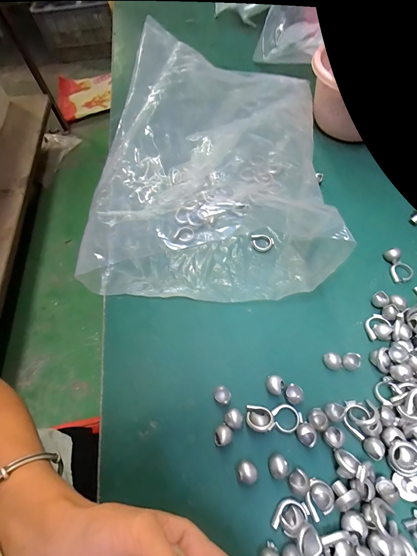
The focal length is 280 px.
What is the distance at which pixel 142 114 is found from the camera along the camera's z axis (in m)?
0.310

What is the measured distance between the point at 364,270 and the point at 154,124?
0.290 m

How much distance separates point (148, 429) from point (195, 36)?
75.0 cm

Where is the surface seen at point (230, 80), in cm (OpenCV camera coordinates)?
(3.2, -28.8, 40.9)

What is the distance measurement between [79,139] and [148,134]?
1.392 meters

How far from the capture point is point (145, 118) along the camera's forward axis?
310 mm

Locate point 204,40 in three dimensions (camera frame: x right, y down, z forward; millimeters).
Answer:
(-9, -520, 616)

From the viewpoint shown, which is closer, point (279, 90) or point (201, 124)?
point (201, 124)

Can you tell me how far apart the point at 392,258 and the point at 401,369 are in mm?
129

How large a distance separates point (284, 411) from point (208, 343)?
92mm

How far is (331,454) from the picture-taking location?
0.234m

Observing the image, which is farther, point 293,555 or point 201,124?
point 201,124

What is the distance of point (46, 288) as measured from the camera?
1.141m

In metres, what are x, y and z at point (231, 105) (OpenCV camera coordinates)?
(0.033, -0.241, 0.392)

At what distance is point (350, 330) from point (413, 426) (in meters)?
0.093

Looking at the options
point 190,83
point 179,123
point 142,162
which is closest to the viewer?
point 142,162

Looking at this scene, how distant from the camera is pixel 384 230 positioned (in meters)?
0.357

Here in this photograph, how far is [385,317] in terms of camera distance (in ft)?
0.940

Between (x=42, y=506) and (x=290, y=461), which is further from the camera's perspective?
(x=290, y=461)

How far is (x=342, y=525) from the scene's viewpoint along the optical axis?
21.0cm

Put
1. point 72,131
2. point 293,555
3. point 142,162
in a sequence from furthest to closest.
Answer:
point 72,131, point 142,162, point 293,555

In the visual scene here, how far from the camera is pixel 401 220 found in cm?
36.0

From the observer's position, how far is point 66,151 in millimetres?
1374
